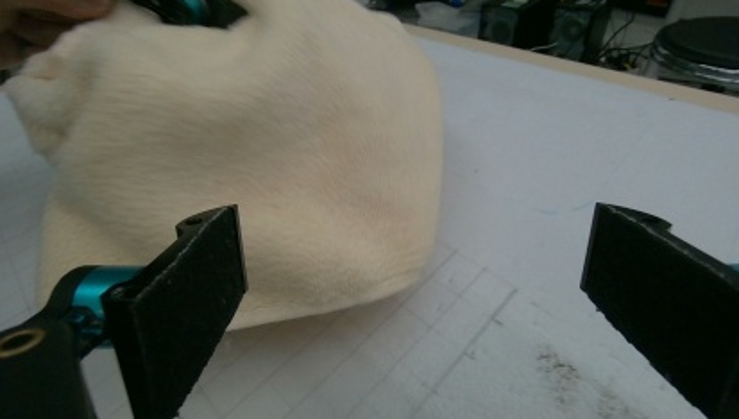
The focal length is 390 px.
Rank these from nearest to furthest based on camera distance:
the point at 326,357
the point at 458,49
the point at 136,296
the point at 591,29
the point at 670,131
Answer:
the point at 136,296
the point at 326,357
the point at 670,131
the point at 458,49
the point at 591,29

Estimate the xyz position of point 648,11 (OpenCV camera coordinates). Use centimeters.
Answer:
(112.9, -80.0, 154.9)

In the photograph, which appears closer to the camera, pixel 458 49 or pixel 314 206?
pixel 314 206

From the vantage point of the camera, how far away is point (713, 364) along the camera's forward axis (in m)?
0.065

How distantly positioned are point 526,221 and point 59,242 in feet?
0.780

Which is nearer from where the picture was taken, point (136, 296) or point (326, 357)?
point (136, 296)

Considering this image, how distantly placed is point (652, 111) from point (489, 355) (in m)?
0.270

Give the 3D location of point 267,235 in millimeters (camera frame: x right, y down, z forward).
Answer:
(-41, 10, 156)

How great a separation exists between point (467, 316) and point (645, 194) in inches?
5.97

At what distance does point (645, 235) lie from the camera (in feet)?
0.259

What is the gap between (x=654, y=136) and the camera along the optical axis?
0.290 meters

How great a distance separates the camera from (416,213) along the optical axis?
0.614 ft

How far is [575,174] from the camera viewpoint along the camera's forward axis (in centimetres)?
26.7

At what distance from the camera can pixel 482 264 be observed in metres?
0.217

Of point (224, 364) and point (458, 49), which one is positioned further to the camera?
point (458, 49)

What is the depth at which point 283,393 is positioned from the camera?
0.173 m

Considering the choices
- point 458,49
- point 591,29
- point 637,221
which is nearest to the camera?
point 637,221

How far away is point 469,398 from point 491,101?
267 millimetres

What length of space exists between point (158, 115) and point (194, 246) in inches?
3.76

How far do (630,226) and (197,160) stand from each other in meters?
0.147

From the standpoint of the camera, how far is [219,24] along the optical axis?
0.187 metres

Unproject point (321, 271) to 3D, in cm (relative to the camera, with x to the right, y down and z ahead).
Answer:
(-2.0, 2.5, 16.0)

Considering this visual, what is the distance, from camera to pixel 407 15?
2549mm
